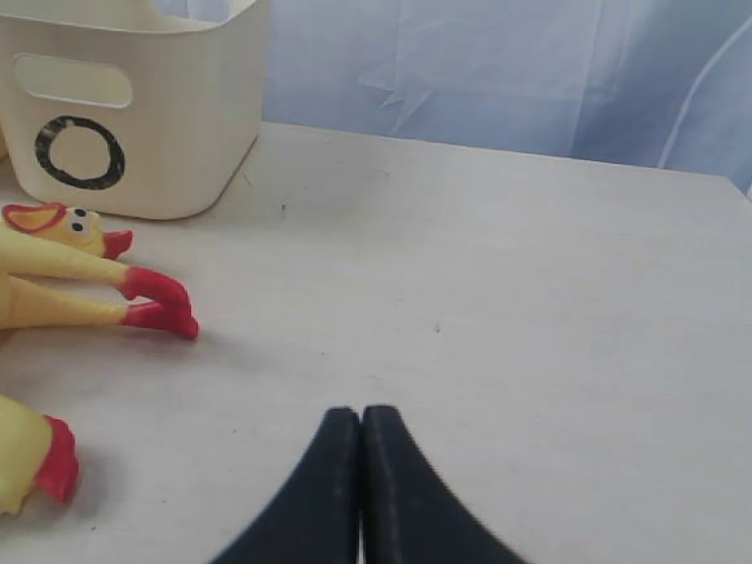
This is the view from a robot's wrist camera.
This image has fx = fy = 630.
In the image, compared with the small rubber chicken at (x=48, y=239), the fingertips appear lower.
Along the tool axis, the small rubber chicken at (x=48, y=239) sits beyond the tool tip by 0.28 m.
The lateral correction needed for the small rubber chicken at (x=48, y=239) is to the left.
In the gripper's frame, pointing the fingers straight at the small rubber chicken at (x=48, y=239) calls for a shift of 0.19 m left and 0.04 m down.
